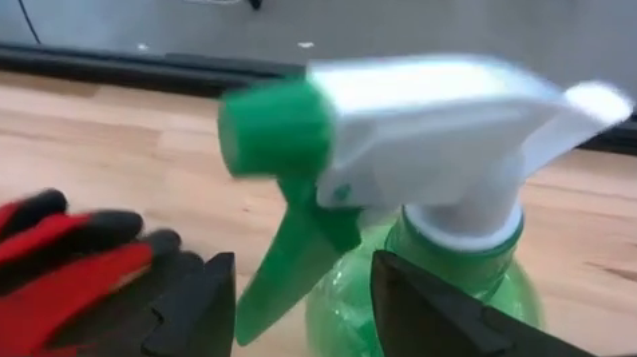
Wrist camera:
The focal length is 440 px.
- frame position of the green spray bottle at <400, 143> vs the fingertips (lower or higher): higher
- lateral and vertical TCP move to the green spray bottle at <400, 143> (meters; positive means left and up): [-0.013, 0.038]
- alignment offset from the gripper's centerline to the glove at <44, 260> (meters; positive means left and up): [0.104, -0.035]
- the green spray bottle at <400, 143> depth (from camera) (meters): 0.074
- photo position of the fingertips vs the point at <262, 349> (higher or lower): higher
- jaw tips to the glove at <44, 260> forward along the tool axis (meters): 0.066
